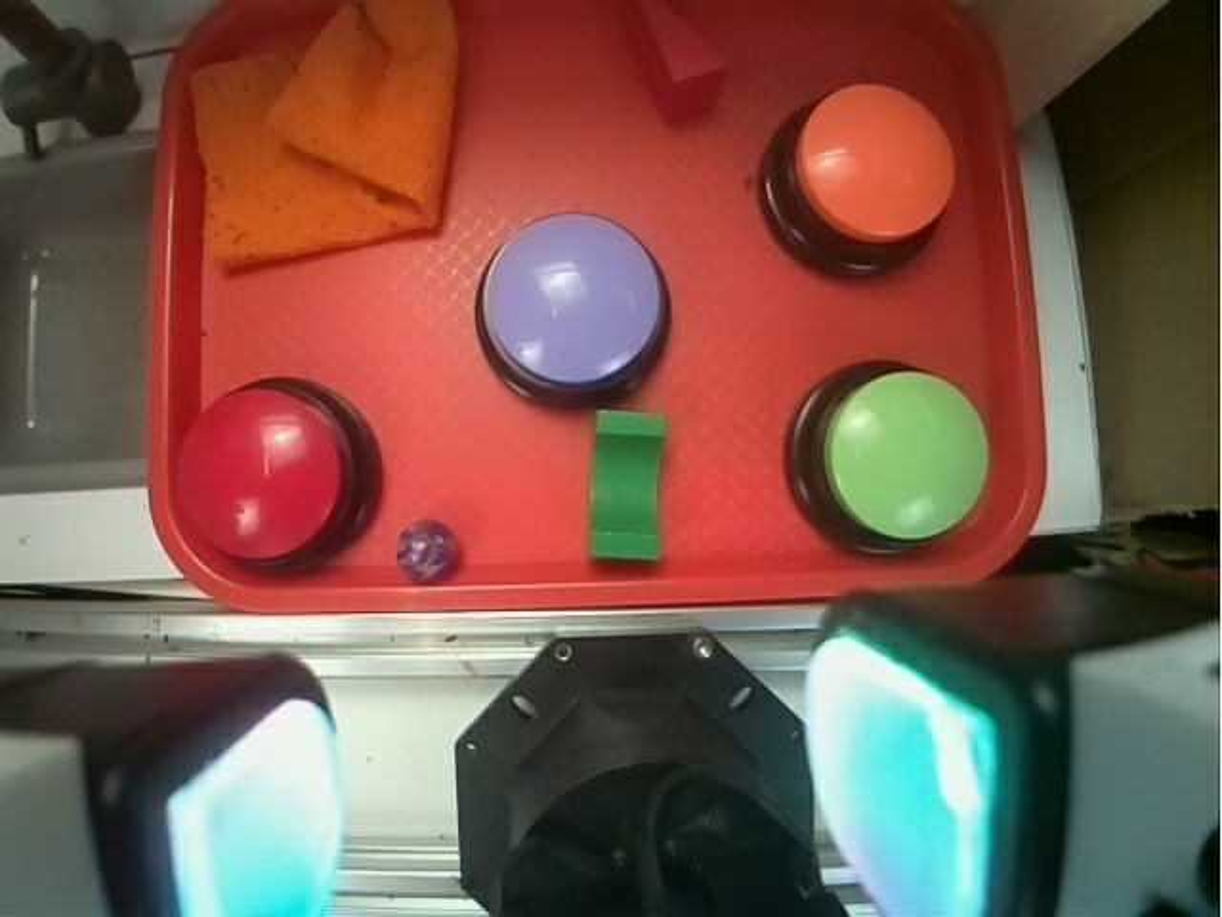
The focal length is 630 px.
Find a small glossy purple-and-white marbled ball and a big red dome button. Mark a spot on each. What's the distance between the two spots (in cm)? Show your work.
Small glossy purple-and-white marbled ball: at (424, 551), depth ≈ 26.0 cm
Big red dome button: at (264, 472), depth ≈ 24.8 cm
Gap across the image ≈ 7.0 cm
Depth gap = 26.0 − 24.8 = 1.2 cm
Straight-line distance = √(gap across the image² + depth gap²) = √(7.0² + 1.2²) = 7.1 cm
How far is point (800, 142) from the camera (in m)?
0.264
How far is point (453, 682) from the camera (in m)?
0.281
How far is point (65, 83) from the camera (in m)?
0.262
